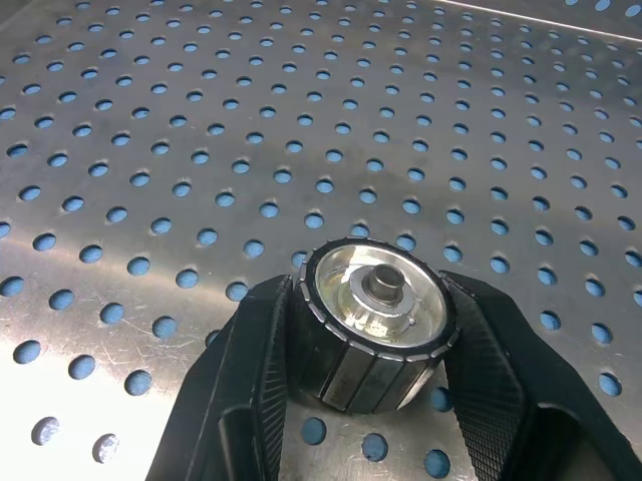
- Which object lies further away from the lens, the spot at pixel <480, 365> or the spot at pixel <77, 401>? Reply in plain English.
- The farther one is the spot at pixel <77, 401>.
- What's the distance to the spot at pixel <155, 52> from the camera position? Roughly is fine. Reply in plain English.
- The camera is 19 cm from the spot at pixel <155, 52>.
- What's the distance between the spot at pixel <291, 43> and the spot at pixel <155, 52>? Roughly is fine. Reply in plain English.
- Somewhere around 7 cm.
